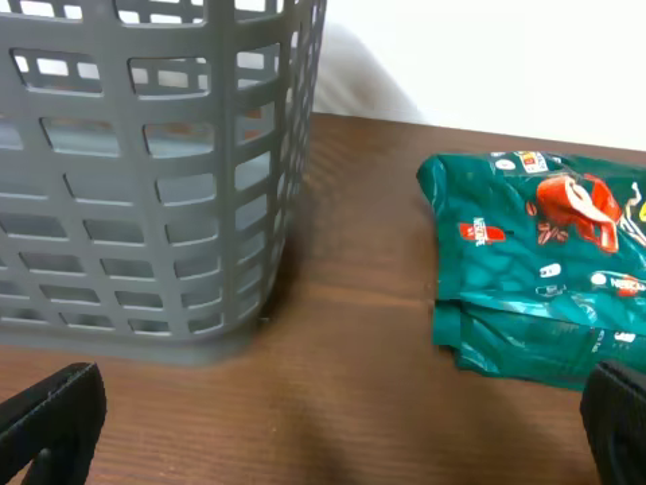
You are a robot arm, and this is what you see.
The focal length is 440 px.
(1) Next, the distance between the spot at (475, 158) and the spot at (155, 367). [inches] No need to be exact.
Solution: 11 inches
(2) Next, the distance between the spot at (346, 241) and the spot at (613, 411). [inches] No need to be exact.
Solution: 12 inches
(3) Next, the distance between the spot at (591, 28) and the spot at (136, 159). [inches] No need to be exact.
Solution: 22 inches
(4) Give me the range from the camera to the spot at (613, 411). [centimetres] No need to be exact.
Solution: 8 centimetres
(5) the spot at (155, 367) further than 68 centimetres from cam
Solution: no
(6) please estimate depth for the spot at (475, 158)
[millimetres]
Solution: 343 millimetres
